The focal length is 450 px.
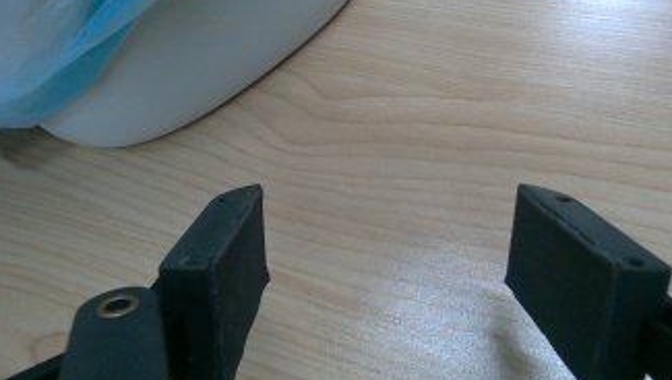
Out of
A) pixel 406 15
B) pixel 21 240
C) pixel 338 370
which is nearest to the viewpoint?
pixel 338 370

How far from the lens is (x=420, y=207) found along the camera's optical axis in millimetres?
142

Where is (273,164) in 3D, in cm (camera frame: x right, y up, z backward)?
(-2.2, 0.9, -16.3)

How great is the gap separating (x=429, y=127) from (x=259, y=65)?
0.073 meters

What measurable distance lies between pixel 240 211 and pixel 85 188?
0.113 metres

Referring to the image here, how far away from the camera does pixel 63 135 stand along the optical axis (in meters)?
0.169

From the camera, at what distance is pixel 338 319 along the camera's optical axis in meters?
0.126

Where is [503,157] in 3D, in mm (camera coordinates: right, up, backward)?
(56, 11, -147)

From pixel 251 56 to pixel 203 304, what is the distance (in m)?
0.128

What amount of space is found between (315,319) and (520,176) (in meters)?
0.078

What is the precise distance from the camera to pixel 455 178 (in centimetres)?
14.6

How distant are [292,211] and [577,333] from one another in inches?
3.75

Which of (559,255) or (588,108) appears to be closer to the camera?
(559,255)

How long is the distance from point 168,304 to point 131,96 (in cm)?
10.8

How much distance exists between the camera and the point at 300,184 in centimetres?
15.6

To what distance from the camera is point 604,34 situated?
17.1cm

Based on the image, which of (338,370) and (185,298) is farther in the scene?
(338,370)

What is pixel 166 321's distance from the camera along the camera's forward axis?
0.229 feet

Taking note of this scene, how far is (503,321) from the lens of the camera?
0.387 feet

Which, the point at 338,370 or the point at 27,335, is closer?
the point at 338,370

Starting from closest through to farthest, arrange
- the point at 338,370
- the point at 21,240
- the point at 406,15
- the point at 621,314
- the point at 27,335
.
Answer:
the point at 621,314 < the point at 338,370 < the point at 27,335 < the point at 21,240 < the point at 406,15

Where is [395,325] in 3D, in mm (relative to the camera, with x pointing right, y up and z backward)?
(16, -37, -122)

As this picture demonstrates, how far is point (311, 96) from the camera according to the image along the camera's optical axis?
180 millimetres
